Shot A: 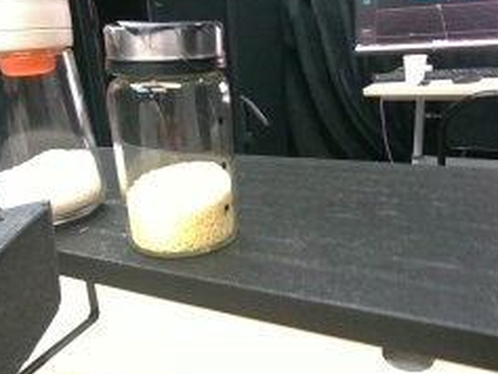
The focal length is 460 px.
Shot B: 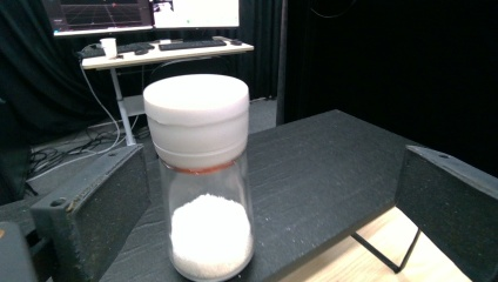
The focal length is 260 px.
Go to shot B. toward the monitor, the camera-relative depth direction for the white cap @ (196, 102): farther
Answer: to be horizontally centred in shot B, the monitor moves right.
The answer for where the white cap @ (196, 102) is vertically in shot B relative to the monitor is down.
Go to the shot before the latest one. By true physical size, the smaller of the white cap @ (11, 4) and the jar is the white cap.
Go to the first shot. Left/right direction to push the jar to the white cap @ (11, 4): left.
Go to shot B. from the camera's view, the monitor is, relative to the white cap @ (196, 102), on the left.
